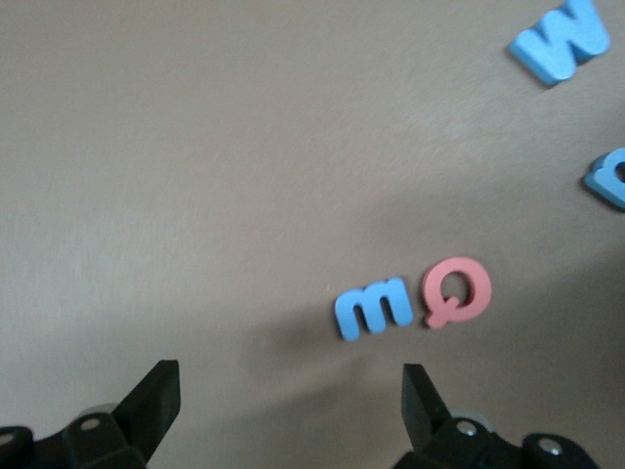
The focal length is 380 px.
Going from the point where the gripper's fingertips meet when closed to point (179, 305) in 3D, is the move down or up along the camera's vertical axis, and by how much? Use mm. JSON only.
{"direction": "up", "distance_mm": 27}

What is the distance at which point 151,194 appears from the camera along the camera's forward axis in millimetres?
200

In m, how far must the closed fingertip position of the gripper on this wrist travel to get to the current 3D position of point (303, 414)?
0.047

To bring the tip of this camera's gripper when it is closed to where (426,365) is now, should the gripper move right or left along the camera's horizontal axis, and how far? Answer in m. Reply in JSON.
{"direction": "right", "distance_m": 0.068}

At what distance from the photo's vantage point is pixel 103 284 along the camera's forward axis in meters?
0.203

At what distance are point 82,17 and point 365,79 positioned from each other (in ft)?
0.502

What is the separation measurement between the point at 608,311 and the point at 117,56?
0.939 feet

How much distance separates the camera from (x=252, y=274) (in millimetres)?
199

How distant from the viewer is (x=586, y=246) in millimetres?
190

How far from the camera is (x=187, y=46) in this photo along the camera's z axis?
196mm

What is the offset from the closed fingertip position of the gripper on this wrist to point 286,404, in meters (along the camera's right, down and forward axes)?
(-0.005, 0.025, 0.036)

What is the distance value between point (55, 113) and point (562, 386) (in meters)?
0.302

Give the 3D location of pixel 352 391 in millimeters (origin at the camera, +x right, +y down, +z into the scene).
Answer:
(19, 80, 198)

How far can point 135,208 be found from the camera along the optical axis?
200mm

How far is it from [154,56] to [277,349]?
16.7 centimetres

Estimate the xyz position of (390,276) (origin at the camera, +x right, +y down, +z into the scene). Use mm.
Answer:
(38, 19, 195)

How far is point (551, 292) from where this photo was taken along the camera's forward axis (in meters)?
0.191

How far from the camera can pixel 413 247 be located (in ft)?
0.637

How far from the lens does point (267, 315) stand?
19.9cm

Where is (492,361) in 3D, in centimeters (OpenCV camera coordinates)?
(9.1, 6.3, 19.4)

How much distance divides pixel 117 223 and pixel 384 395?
6.61 inches

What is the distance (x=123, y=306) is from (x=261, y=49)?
0.154m
